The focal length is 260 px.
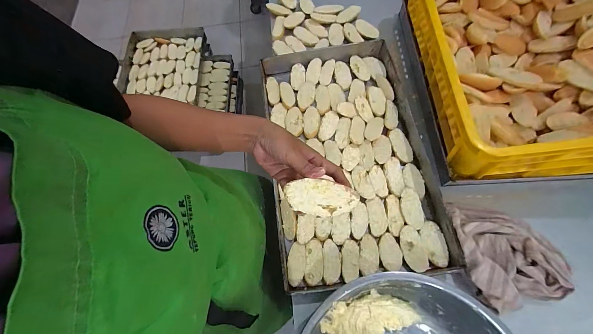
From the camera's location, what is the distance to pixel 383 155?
646mm

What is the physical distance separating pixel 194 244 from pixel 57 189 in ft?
0.432

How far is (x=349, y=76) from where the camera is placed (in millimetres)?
754

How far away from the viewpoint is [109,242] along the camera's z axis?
155mm

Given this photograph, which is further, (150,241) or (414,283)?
(414,283)

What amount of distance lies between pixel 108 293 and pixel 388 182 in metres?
0.582

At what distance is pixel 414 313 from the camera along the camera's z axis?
1.682ft

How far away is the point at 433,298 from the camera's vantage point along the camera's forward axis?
0.494 m

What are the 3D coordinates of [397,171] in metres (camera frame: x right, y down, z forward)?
(0.248, 0.012, 0.636)

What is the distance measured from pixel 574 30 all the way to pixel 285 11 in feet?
2.475

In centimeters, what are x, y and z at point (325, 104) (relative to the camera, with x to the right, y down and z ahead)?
(8.2, -17.3, 72.4)

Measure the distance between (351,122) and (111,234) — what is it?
620 mm

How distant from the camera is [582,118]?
20.95 inches

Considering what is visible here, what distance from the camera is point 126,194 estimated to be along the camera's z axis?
17.6cm

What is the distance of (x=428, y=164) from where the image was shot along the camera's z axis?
624 mm

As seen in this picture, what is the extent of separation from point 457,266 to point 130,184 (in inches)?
23.48

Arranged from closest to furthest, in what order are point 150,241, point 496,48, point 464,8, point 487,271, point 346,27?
point 150,241, point 487,271, point 496,48, point 464,8, point 346,27

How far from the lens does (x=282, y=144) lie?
32.8 cm

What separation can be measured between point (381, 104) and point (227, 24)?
5.094 ft

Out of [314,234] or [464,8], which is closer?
[314,234]

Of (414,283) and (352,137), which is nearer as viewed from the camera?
(414,283)

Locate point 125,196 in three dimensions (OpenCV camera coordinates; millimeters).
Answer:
(-115, 20, 175)

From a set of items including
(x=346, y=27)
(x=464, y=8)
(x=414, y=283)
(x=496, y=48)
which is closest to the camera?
(x=414, y=283)
